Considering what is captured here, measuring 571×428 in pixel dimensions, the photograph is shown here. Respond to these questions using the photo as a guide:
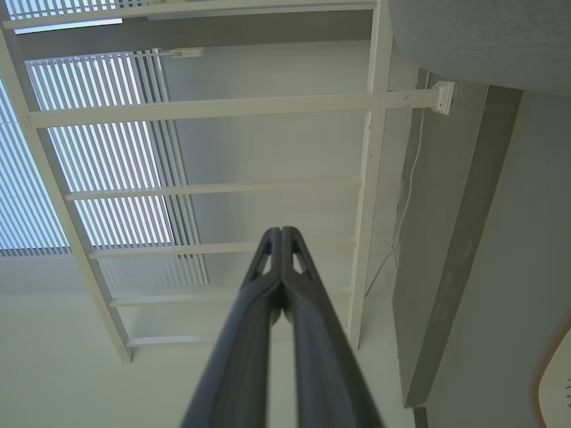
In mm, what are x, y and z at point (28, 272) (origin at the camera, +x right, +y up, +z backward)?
(-1020, -232, -1097)

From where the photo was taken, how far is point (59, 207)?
76.0 centimetres

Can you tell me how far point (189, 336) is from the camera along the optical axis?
1.038 meters

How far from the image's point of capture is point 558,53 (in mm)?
176

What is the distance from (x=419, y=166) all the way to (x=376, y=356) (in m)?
0.726

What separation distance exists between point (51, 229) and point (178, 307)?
55.3 centimetres

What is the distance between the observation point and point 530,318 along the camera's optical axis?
0.557 m

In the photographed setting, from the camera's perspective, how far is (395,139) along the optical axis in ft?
2.869

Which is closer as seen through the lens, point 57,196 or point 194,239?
point 57,196

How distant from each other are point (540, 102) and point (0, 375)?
1.757 m

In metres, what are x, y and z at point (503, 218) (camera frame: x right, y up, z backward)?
(0.442, -0.009, -0.608)

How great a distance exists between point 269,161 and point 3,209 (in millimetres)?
969

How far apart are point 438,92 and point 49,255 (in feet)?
4.500

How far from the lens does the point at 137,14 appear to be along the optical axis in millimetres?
659

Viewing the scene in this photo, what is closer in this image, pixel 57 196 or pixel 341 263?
pixel 57 196

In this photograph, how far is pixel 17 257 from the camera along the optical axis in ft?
3.455

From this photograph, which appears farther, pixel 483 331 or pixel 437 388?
pixel 437 388

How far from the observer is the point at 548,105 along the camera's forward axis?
1.594 ft

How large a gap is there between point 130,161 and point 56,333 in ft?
2.513

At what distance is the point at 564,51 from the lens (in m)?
0.171

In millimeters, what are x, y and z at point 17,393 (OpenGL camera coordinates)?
(-963, -648, -971)
